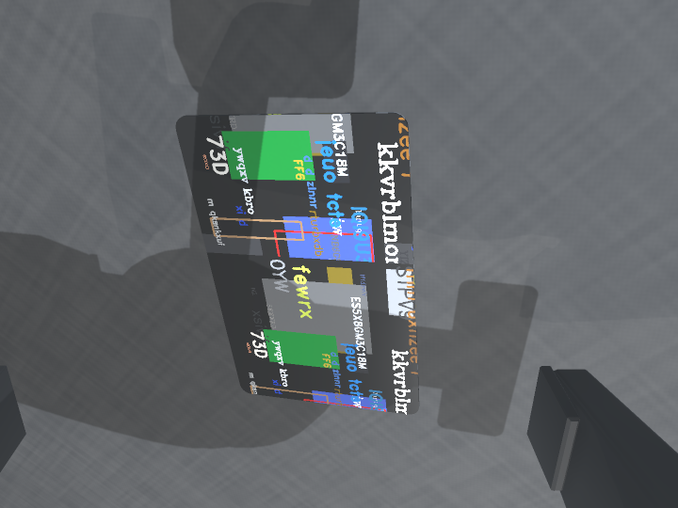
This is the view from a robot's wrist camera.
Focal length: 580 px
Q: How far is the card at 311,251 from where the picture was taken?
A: 5.5 inches
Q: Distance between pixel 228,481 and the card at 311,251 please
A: 4.2 inches
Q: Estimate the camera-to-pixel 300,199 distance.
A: 5.3 inches
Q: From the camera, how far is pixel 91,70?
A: 5.2 inches
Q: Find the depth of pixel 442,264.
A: 5.3 inches
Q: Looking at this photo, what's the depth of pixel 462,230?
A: 5.0 inches
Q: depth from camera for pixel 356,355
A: 6.1 inches
